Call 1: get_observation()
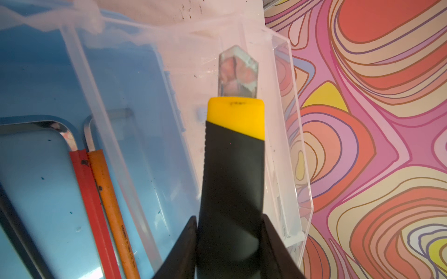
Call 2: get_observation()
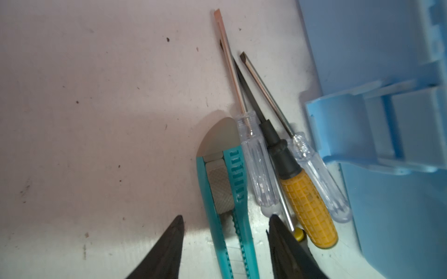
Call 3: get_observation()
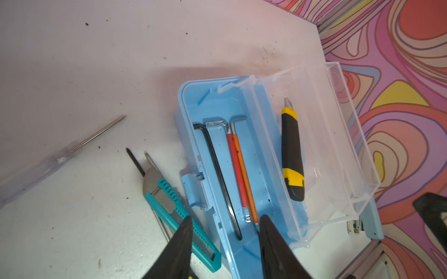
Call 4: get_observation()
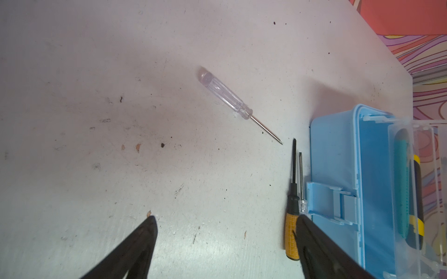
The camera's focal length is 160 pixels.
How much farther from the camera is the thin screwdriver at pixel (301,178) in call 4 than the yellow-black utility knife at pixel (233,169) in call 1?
0.177 m
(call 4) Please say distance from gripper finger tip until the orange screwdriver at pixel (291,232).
approximately 0.176 m
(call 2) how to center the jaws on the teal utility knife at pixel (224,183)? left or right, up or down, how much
0.001 m right / 0.013 m up
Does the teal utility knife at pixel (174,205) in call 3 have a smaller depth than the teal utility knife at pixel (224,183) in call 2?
no
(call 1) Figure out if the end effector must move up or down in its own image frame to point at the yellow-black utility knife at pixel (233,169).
up
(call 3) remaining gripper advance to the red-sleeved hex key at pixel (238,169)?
approximately 0.171 m
